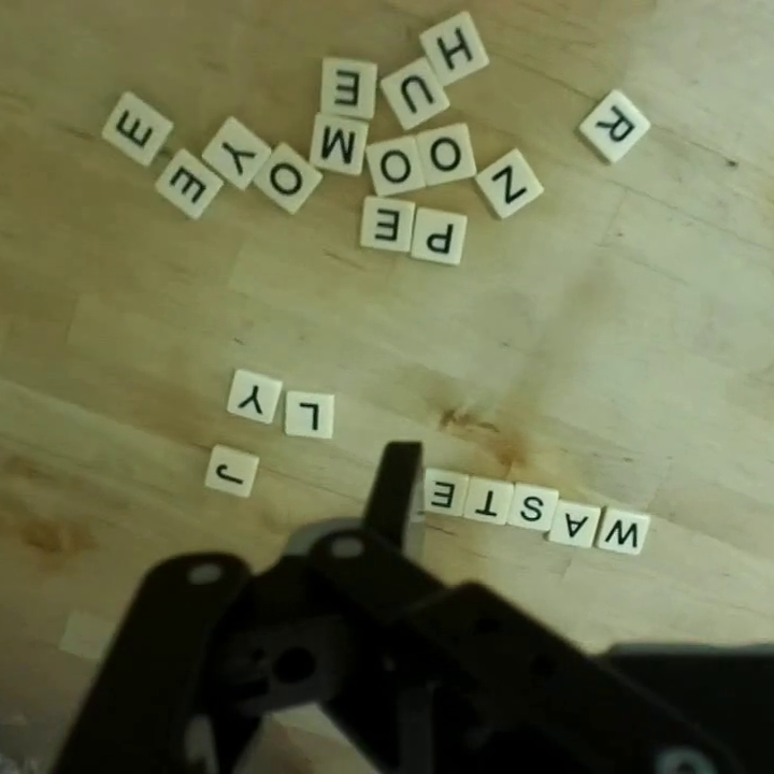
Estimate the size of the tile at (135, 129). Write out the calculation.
Real span ≈ 1.9 cm
Opposite edges: (121, 150), (151, 107)
Span in pixels = √((151 - 121)² + (150 - 107)²) = 52 px
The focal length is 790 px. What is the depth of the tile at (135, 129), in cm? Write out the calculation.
Depth = focal length · real span / span in pixels = 790 · 1.9 / 52 = 28.9 cm
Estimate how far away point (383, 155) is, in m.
0.283
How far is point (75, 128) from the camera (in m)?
0.284
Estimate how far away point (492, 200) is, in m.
0.288
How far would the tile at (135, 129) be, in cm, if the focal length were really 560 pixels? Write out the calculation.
Depth = focal length · real span / span in pixels = 560 · 1.9 / 52 = 20.5 cm
